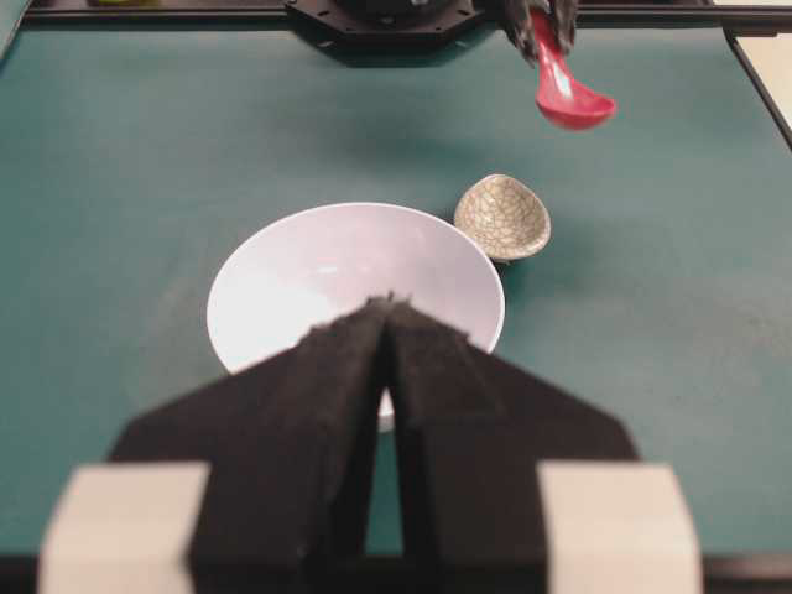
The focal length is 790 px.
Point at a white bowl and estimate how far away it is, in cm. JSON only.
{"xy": [248, 297], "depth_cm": 44.8}
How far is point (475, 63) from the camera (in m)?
0.687
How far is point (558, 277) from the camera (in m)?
0.500
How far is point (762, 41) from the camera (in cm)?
71.5
